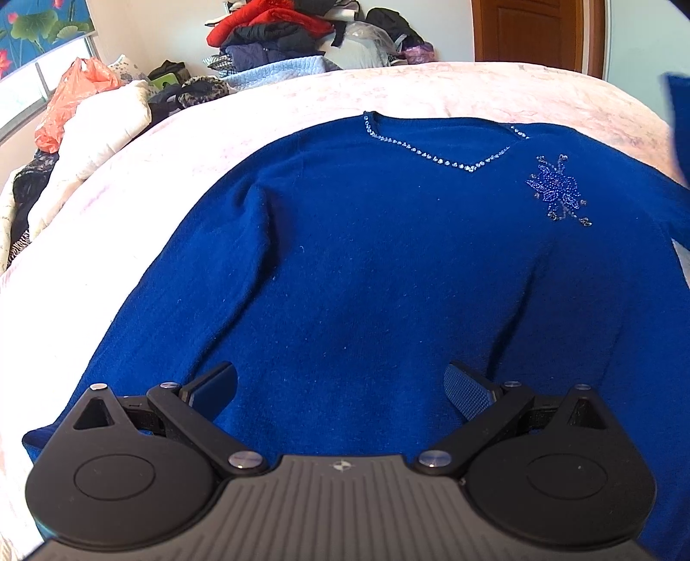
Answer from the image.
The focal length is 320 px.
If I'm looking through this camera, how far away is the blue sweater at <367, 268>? ~8.9 inches.
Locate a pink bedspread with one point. <259, 112>
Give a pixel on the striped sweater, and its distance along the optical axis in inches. Not in the image.
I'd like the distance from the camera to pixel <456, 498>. ~1.9 inches.
